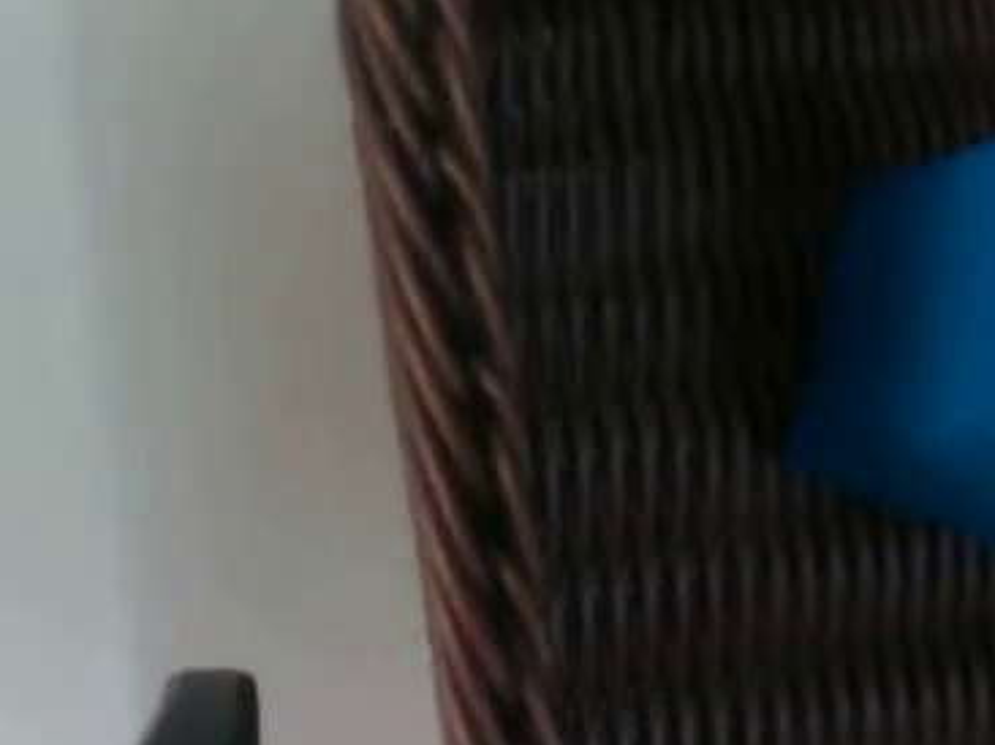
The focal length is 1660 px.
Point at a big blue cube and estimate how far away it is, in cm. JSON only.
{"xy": [969, 384], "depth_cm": 23.7}
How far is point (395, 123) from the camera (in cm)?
20.6
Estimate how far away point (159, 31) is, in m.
0.273
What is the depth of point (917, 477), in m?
0.252
